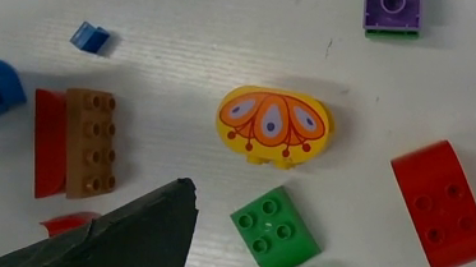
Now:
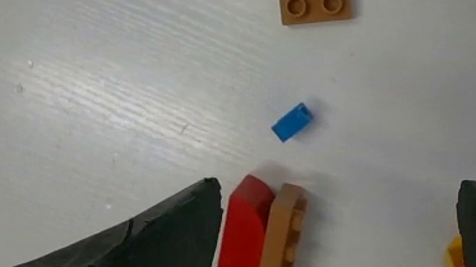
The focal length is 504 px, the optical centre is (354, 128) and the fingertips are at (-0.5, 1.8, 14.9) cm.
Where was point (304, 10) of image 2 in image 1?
out of view
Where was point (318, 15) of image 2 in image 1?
out of view
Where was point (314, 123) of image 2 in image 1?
[111, 39]
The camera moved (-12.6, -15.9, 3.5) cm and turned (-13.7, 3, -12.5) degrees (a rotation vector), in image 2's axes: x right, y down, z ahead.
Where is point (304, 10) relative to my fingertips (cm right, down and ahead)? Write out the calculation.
Match in image 1: out of view, so can't triangulate
Depth by eye: about 22.2 cm
Right of the camera = (x - centre x) * depth / focal length = (304 - 354) * 22.2 / 504 = -2.2 cm
Down from the camera = (y - centre y) * depth / focal length = (10 - 128) * 22.2 / 504 = -5.2 cm
Offset = (right, down, depth) - fingertips = (-2.2, -5.2, 22.2) - (-0.5, 1.8, 14.9) = (-1.7, -7.0, 7.3) cm
Between the fingers? no
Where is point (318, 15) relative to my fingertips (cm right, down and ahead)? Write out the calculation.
Match in image 1: out of view, so can't triangulate
Depth by eye: about 22.6 cm
Right of the camera = (x - centre x) * depth / focal length = (318 - 354) * 22.6 / 504 = -1.6 cm
Down from the camera = (y - centre y) * depth / focal length = (15 - 128) * 22.6 / 504 = -5.1 cm
Offset = (right, down, depth) - fingertips = (-1.6, -5.1, 22.6) - (-0.5, 1.8, 14.9) = (-1.1, -6.9, 7.7) cm
Between the fingers? no
